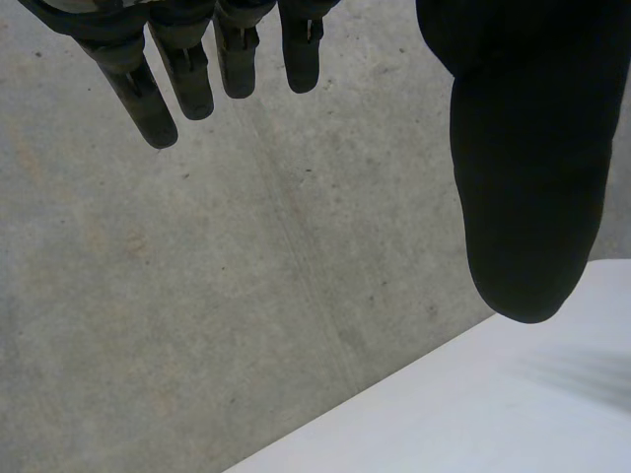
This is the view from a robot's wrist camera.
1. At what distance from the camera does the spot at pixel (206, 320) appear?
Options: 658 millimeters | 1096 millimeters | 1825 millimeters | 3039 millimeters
658 millimeters
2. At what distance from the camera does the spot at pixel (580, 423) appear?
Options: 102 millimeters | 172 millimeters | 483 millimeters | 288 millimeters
483 millimeters
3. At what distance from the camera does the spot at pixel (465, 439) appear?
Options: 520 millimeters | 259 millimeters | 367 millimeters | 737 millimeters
520 millimeters
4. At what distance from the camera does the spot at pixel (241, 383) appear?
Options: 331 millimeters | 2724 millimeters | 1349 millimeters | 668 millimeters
668 millimeters
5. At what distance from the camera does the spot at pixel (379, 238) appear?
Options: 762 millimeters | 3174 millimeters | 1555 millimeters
762 millimeters
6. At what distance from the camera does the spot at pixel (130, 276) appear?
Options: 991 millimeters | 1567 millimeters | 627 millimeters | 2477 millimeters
627 millimeters
